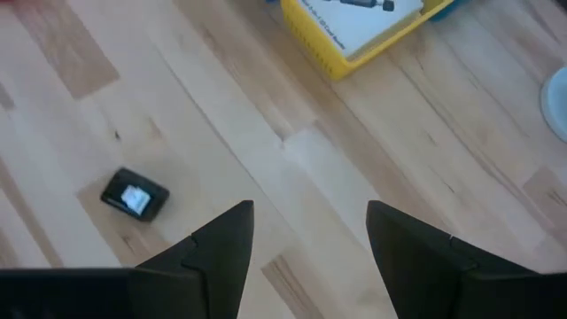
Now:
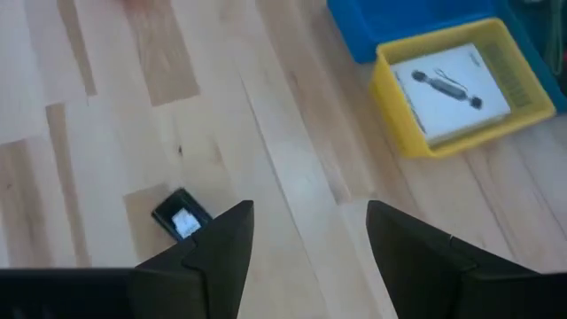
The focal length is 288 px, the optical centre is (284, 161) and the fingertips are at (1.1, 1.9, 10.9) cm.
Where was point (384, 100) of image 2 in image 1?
[299, 29]
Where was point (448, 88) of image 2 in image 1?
out of view
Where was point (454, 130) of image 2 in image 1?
[374, 37]
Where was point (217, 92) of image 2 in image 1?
[137, 70]
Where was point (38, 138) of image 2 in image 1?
out of view
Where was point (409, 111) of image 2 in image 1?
[324, 32]
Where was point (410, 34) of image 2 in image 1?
out of view
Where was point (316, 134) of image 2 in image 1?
[245, 81]
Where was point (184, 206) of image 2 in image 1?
[129, 183]
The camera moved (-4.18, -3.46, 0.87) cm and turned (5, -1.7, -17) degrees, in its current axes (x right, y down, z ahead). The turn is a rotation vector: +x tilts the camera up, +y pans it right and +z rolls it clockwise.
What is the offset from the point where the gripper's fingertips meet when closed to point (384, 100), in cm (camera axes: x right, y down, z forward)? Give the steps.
In image 1: (299, 29)
Lens distortion: small
Without the rotation = (299, 29) rotated by (-5, 1.7, 17) degrees = (340, 68)
Parallax in x = 340 - 384 = -44 px
Pixels from centre = 340 - 284 = 56 px
Depth = (focal length × move right - pixels from centre × move ahead) / parallax = (288 × (-4.18) - 56 × 0.87) / (-44) = (-1203.84 - 48.72) / (-44) = -1252.56 / (-44) = 28.5 cm
Right of the camera = (x - centre x) × depth / focal length = (384 - 284) × 28.5 / 288 = 9.9 cm
Down from the camera = (y - centre y) × depth / focal length = (100 - 161) × 28.5 / 288 = -6.0 cm
From the fingertips = (right, down, depth) - fingertips = (9.9, -6.0, 28.5) - (1.1, 1.9, 10.9) = (8.8, -7.9, 17.6) cm
Is that point where the fingertips would close? no
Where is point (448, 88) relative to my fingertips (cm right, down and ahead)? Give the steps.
In image 1: out of view, so can't triangulate
Depth ≈ 28.5 cm
Right of the camera ≈ 16.5 cm
Down from the camera ≈ -7.4 cm
From the fingertips = (right, down, depth) - fingertips = (16.5, -7.4, 28.5) - (1.1, 1.9, 10.9) = (15.4, -9.3, 17.6) cm
Is that point where the fingertips would close? no
